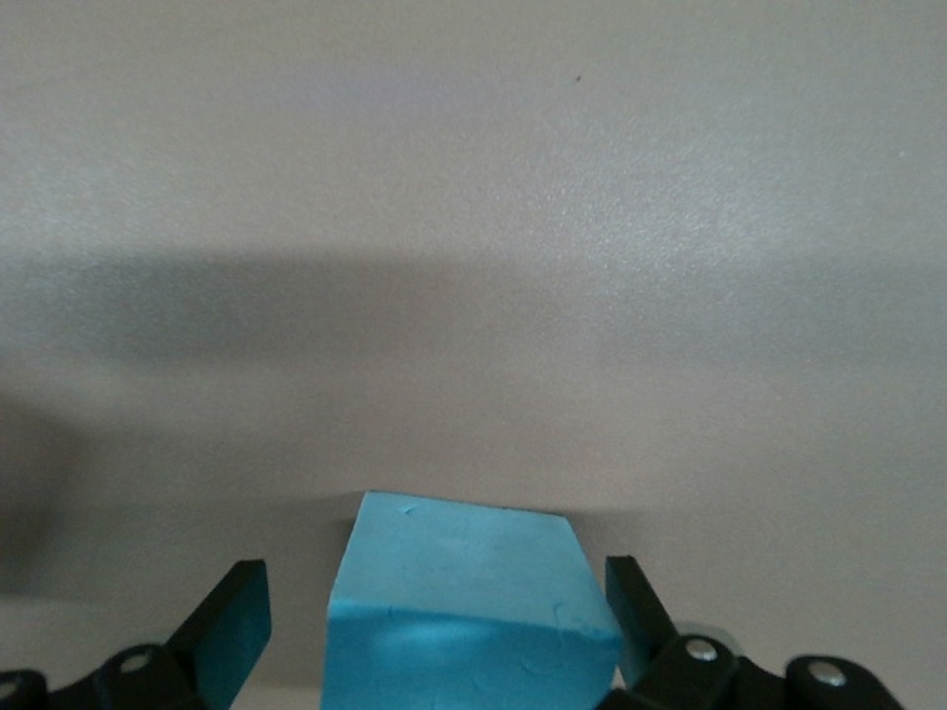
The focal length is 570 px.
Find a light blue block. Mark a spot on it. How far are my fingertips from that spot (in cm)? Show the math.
Where the fingertips would meet: at (439, 565), depth ≈ 16.4 cm
Light blue block: at (468, 607), depth ≈ 12.2 cm
Forward = object depth - fingertip depth = 12.2 - 16.4 = -4.2 cm
Right of the fingertips ≈ 0.9 cm
Down from the fingertips ≈ -0.6 cm
Distance = √(forward² + right² + down²) = √((-4.2)² + 0.9² + (-0.6)²) = 4.3 cm
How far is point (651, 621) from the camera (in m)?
0.117
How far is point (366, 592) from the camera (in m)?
0.120
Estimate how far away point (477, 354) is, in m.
0.168
